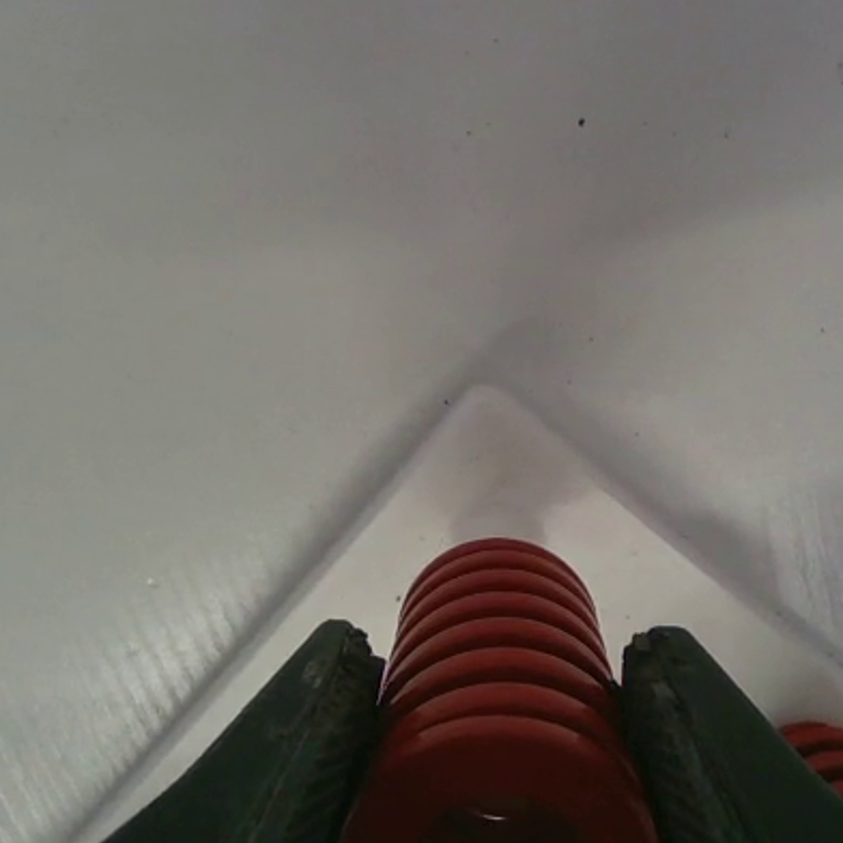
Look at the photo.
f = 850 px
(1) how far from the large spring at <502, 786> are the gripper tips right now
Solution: 1.9 centimeters
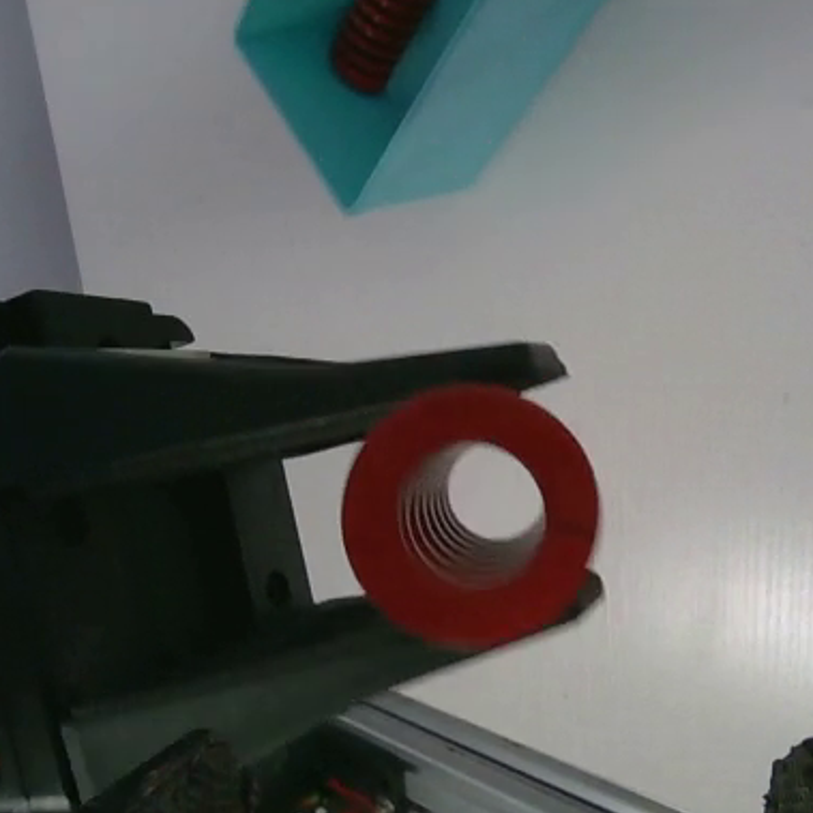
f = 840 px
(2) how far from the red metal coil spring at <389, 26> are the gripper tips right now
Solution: 35.7 centimeters
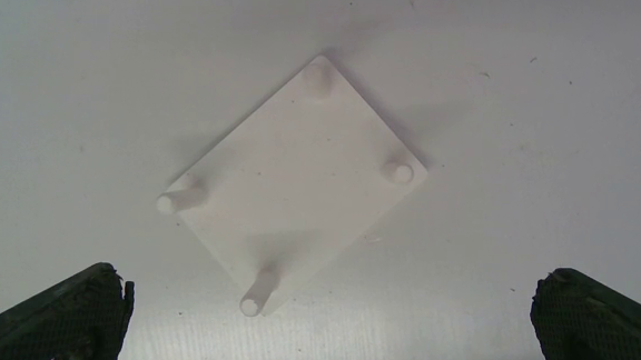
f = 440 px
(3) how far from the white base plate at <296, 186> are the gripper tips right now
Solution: 22.4 centimeters
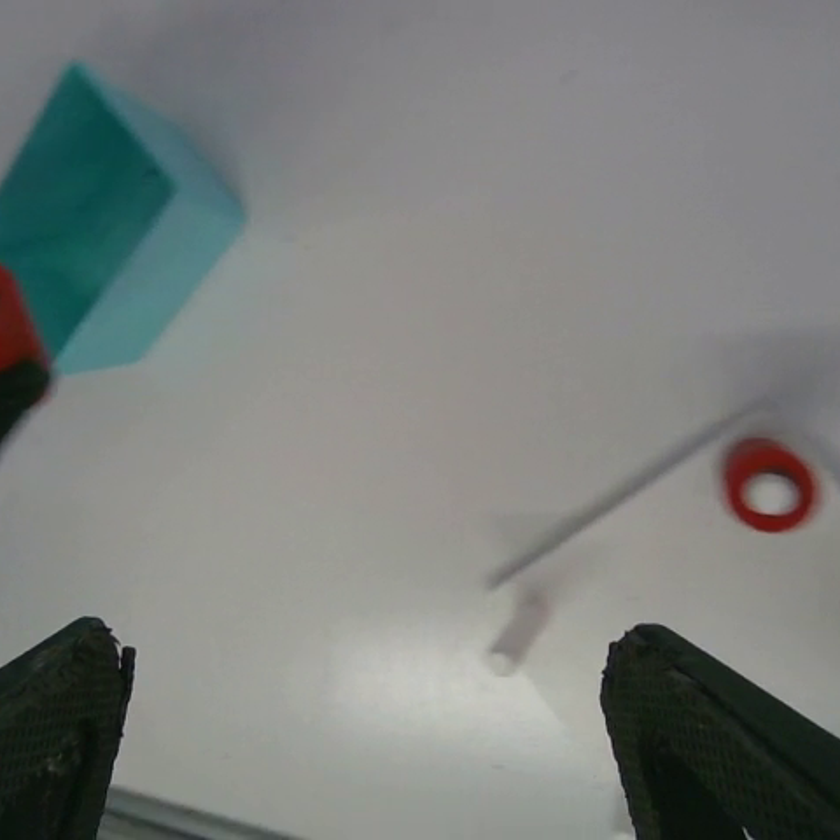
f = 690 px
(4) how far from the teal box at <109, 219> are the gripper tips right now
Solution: 41.2 centimeters
